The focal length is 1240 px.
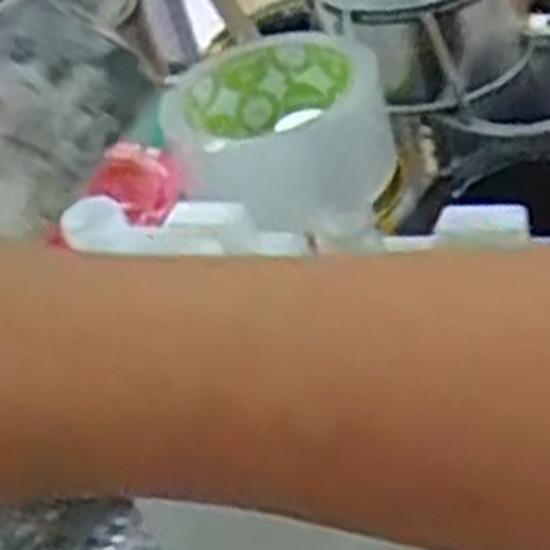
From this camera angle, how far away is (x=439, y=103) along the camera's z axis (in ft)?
1.950

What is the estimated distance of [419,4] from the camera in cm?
56.1

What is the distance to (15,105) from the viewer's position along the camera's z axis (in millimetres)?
304

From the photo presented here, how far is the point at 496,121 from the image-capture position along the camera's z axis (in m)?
0.588

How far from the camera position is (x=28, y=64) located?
0.312m

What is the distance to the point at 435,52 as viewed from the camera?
58.0cm

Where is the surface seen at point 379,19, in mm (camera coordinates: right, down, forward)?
(47, -115, 564)

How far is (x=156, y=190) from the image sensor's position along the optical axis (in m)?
0.619

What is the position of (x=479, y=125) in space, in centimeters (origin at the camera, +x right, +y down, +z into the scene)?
(9.7, -7.1, 58.9)

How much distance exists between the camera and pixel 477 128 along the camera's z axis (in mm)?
591

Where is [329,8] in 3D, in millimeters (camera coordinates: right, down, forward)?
(26, -123, 582)

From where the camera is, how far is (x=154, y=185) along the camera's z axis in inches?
24.41
